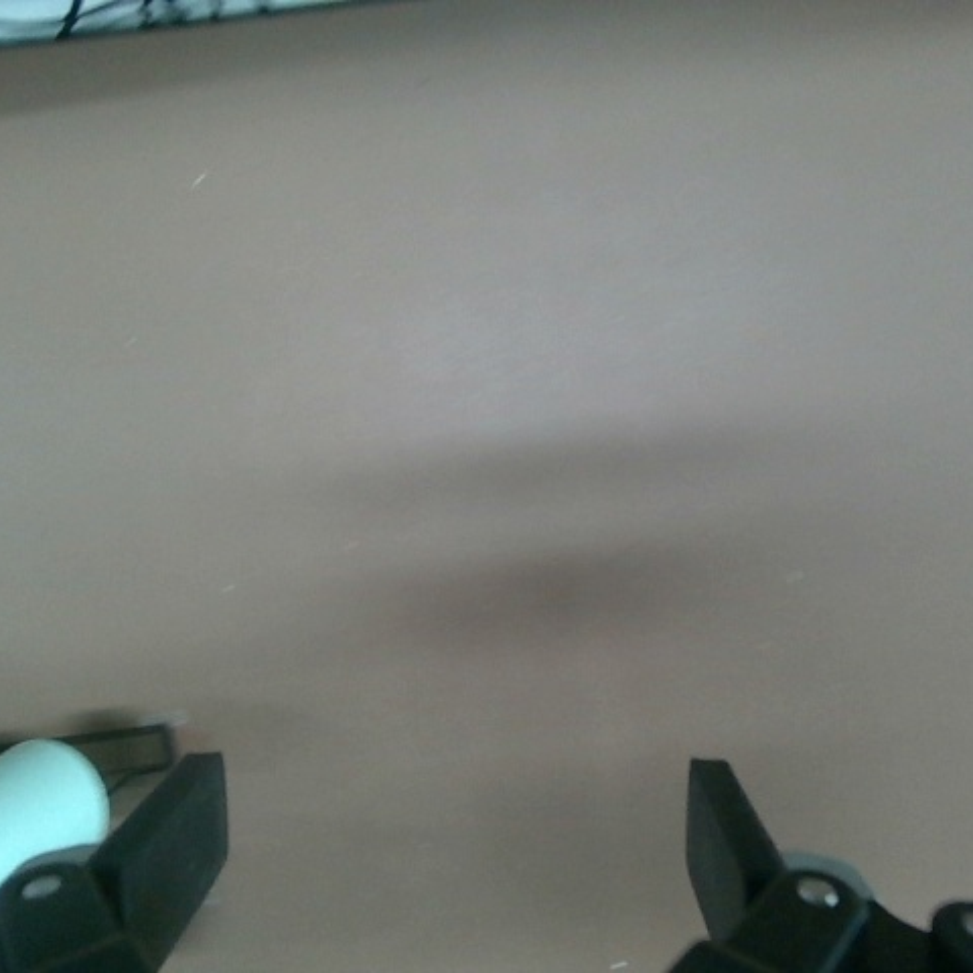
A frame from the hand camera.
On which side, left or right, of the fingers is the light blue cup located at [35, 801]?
Left

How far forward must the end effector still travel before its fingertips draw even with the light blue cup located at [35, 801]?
Approximately 236 millimetres

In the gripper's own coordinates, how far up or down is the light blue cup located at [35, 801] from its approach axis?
134 millimetres down

